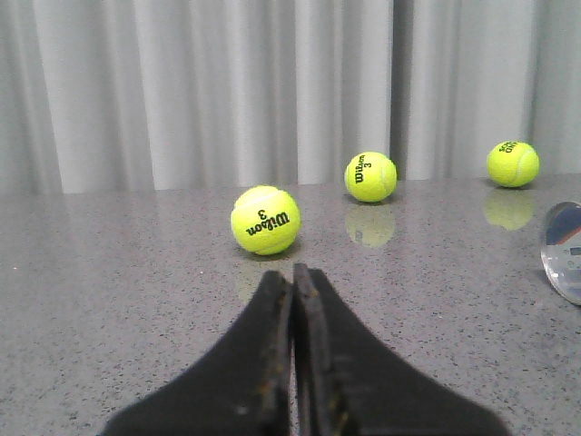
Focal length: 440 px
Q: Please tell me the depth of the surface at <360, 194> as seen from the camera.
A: Around 58.5 centimeters.
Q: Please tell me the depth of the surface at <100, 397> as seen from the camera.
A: Around 25.7 centimeters.
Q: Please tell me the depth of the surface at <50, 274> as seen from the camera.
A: Around 42.2 centimeters.
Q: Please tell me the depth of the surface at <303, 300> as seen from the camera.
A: Around 10.4 centimeters.
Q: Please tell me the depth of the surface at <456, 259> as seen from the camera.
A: Around 41.8 centimeters.
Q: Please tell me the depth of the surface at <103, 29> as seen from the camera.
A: Around 67.6 centimeters.
